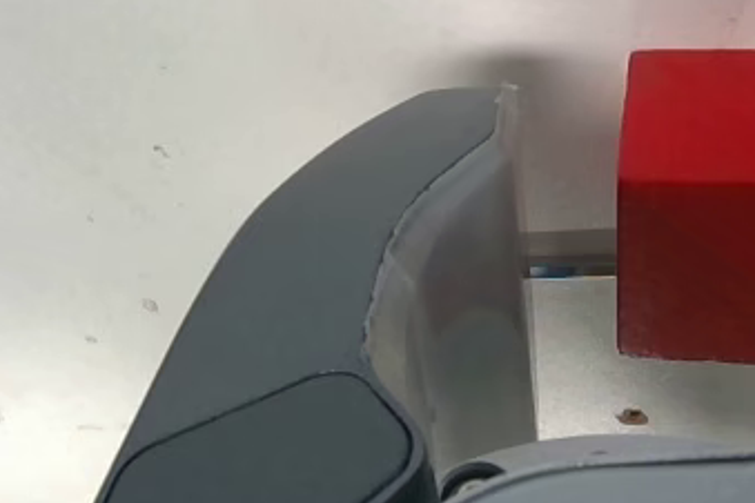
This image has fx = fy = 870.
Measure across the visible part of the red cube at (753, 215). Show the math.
Physical size ≈ 5.2 cm
Edges: (753, 52), (753, 361)
Size in the image = 361 − 52 = 309 px
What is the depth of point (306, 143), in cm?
18.4
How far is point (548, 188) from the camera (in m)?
0.181
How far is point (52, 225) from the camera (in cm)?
21.4
